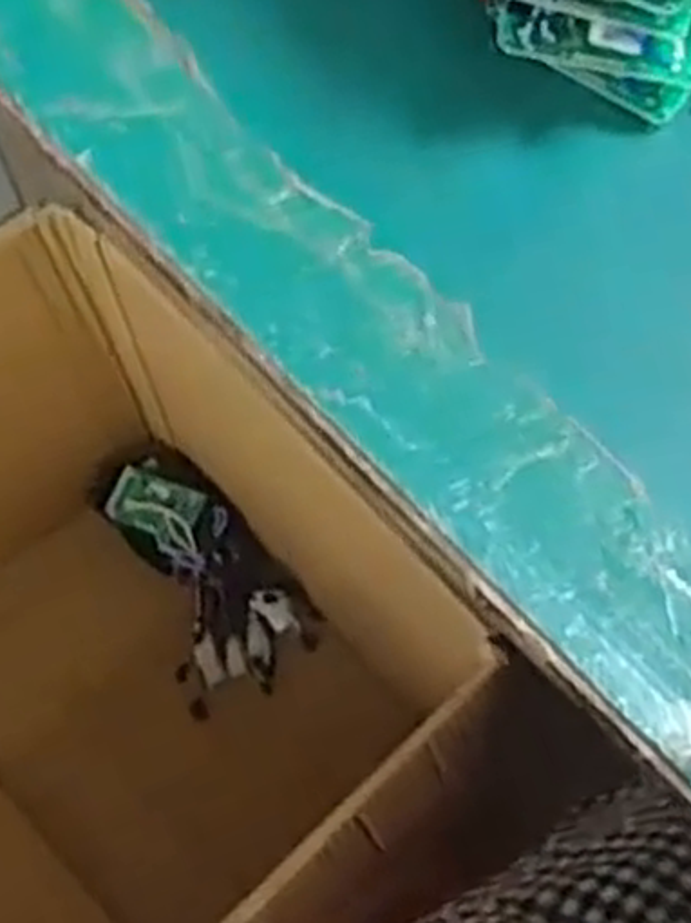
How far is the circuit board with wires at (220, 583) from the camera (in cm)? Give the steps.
Edge pixels: (153, 445), (269, 694)
Physical span ≈ 24.3 cm
Span in pixels = √((269 − 153)² + (694 − 445)²) = 275 px
Focal length ≈ 1300 px
Depth = focal length × physical span / span in pixels = 1300 × 24.3 / 275 = 114.9 cm
